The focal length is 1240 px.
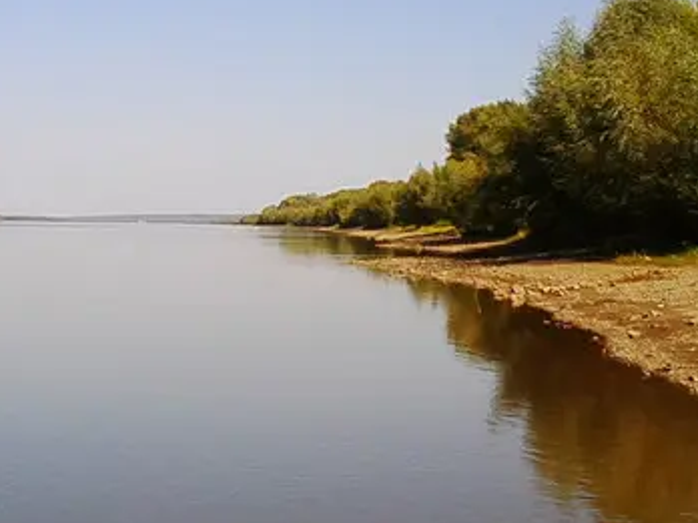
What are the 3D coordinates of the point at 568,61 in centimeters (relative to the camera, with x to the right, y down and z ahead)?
(1046, -961, 5949)

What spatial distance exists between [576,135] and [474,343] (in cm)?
2469

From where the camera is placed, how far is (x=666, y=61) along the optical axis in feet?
160

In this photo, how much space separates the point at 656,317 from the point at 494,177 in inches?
1445

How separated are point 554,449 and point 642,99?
113 ft

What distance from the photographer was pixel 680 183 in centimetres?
4535

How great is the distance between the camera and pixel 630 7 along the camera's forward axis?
57.9m

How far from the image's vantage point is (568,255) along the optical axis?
57.5 m

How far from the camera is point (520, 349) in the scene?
27459mm

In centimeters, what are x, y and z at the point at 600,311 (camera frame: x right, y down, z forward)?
(653, 128, 3291)

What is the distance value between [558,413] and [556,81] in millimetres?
39181

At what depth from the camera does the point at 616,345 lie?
26.3 meters

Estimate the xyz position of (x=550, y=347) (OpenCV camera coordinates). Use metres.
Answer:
(4.36, 1.85, 27.45)

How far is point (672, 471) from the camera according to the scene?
15.0 m

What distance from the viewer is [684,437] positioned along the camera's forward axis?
55.5 feet

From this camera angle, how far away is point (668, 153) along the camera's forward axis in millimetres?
46553

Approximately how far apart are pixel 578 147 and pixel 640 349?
27.1 m

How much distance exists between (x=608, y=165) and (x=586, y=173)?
2560 mm
